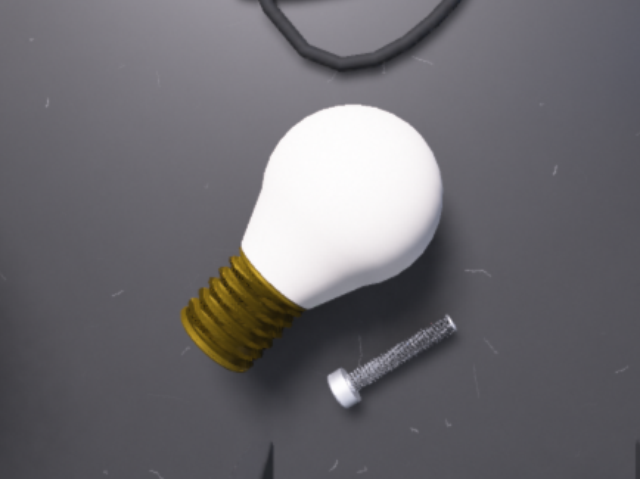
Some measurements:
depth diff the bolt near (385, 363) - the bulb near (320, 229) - 40 millimeters
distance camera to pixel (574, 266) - 202 millimeters
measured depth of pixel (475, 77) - 200 millimeters
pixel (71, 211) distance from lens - 215 millimeters
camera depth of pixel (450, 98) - 202 millimeters
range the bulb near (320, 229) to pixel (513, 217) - 71 millimeters
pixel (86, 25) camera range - 210 millimeters
